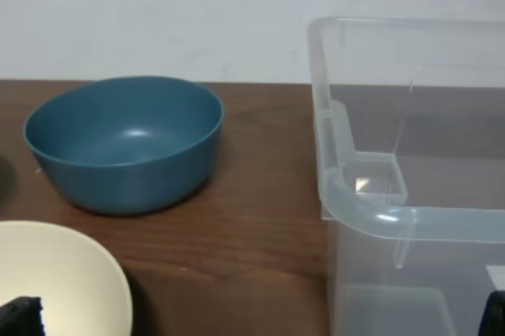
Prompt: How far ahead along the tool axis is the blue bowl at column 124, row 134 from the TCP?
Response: roughly 14.3 inches

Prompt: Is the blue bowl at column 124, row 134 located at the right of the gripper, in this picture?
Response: no

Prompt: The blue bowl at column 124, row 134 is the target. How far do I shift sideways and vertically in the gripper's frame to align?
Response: 5.2 inches to the left, then 4.5 inches down

